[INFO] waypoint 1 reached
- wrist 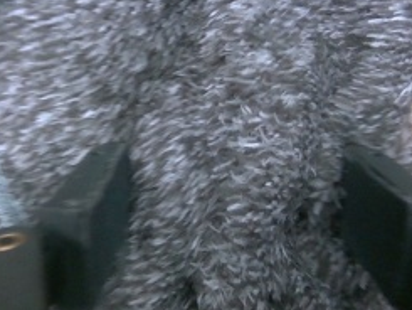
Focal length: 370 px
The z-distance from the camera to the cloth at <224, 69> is 10.0 cm.
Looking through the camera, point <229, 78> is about 10.0 cm away.
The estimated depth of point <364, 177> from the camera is 8.2 cm.
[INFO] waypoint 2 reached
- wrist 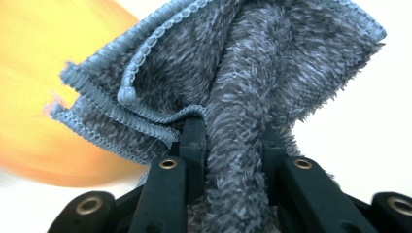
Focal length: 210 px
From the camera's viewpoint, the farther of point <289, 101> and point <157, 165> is point <289, 101>.
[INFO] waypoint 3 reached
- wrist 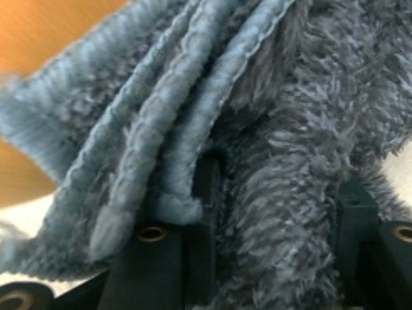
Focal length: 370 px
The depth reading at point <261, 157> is 8.1 cm.
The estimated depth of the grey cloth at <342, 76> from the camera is 8.1 cm.
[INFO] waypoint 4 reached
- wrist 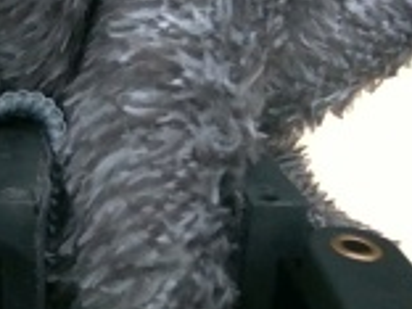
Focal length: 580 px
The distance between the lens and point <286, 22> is 10.0 cm.
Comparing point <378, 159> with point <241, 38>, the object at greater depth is point <378, 159>.
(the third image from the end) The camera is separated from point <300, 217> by 6.2 cm.
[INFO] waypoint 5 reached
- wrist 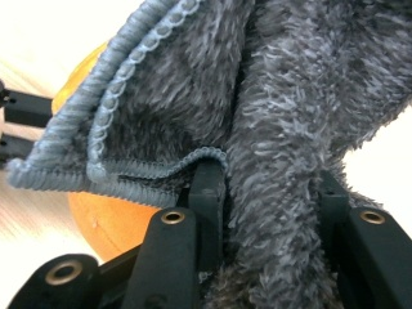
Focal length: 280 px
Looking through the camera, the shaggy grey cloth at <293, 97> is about 7.5 cm away.
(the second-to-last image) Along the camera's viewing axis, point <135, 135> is 8.0 cm out.
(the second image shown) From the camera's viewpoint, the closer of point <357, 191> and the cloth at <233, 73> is the cloth at <233, 73>.
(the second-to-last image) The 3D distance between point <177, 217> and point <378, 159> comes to 19.3 cm.
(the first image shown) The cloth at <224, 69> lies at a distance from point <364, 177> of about 4.5 cm.
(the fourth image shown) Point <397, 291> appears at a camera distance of 7.0 cm.
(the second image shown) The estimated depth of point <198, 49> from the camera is 8.7 cm.
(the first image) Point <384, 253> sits 7.5 cm from the camera.
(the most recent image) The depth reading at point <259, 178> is 7.5 cm.
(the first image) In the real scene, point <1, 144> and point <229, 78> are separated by 6.4 cm, point to point.
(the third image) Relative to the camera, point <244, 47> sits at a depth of 7.8 cm.
